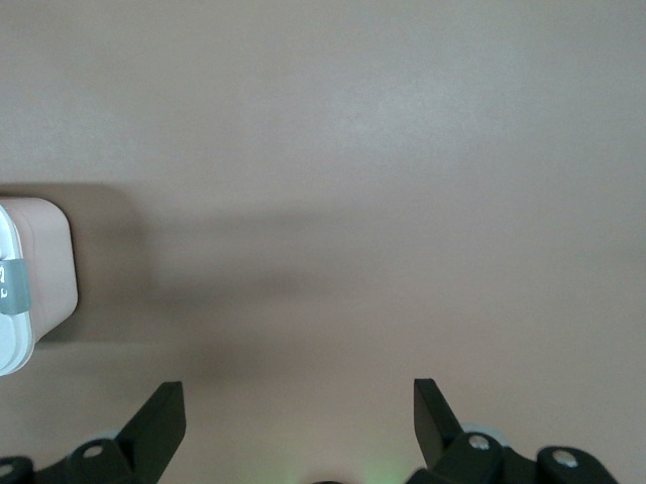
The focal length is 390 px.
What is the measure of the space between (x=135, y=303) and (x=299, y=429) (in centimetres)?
34.4

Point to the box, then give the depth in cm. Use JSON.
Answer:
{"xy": [40, 272], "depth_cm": 51.5}

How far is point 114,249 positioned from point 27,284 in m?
0.139

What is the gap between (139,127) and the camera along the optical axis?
0.567 m

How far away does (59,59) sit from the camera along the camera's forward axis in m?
0.550

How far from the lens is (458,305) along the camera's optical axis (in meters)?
0.607

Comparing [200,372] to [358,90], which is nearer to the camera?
[358,90]

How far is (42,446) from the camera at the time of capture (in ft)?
2.258

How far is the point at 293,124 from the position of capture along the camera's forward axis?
55.9 cm

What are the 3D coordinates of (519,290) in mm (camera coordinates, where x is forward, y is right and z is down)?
(599, 299, 73)

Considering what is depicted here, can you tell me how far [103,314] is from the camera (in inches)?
24.84

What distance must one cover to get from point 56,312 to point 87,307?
0.074 meters

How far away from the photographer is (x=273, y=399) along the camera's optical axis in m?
0.653

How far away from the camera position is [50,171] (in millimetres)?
584

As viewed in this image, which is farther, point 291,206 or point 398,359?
point 398,359

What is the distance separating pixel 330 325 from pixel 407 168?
26.8 cm

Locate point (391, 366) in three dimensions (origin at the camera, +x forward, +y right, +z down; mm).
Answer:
(633, 107, 200)

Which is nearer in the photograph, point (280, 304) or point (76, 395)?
point (280, 304)
